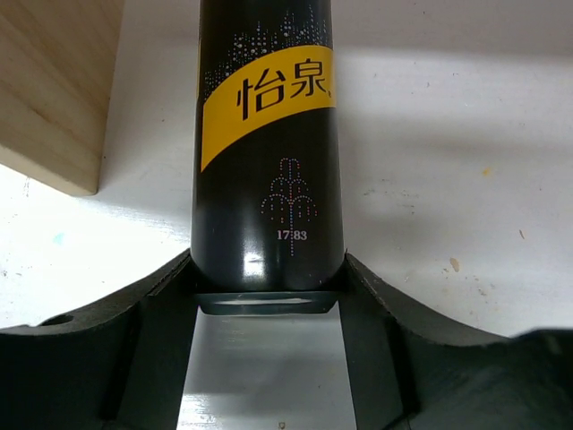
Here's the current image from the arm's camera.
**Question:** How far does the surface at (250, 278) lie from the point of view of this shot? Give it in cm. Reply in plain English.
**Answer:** Estimated at 10.9 centimeters.

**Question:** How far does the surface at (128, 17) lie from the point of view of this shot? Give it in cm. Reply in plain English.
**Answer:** Estimated at 18.4 centimeters.

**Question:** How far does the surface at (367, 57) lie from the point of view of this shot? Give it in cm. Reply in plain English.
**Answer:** Estimated at 18.6 centimeters.

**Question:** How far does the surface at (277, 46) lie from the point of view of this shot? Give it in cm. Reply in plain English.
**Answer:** Estimated at 12.2 centimeters.

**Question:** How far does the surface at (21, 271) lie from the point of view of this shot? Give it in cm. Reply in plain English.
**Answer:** Estimated at 15.6 centimeters.

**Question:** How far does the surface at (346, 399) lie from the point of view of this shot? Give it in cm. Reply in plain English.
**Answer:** Estimated at 15.0 centimeters.

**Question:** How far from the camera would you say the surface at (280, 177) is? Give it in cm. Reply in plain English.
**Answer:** It's about 11.5 centimeters away.

